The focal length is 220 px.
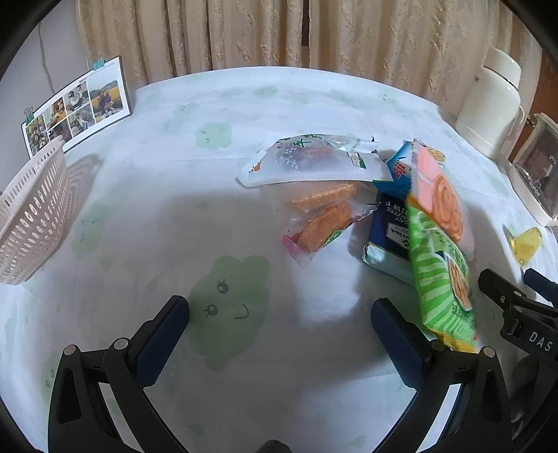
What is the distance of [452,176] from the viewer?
19.3 centimetres

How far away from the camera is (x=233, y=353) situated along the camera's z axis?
0.10 m

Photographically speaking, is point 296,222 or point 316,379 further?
point 296,222

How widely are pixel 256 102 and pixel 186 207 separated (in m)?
0.22

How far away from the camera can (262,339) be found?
10.0 cm

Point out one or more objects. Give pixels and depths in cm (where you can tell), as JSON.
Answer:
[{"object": "pale perforated basket", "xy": [31, 216]}, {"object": "dark blue cracker pack", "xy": [387, 230], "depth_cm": 12.2}, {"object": "pink wafer packet", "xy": [439, 195], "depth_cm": 9.9}, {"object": "clipped photo card", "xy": [77, 104]}, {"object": "green peanut packet", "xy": [443, 279], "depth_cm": 8.0}, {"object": "white pouch", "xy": [307, 160], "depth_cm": 14.5}]

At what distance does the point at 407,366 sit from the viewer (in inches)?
2.42

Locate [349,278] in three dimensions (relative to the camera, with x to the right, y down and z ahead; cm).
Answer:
(4.1, 2.5, 12.0)

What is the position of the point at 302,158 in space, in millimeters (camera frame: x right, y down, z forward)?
(16, -55, 146)

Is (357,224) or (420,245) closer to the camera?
(420,245)

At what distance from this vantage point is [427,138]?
0.24 m

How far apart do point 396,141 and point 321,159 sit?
0.509 ft

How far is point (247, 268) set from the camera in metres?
0.12

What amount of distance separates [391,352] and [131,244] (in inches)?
6.91

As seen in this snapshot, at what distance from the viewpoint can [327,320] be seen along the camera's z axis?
0.348 feet

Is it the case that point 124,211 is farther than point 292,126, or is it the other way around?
point 292,126

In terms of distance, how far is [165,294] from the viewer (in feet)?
0.36

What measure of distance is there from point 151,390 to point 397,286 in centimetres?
15.8
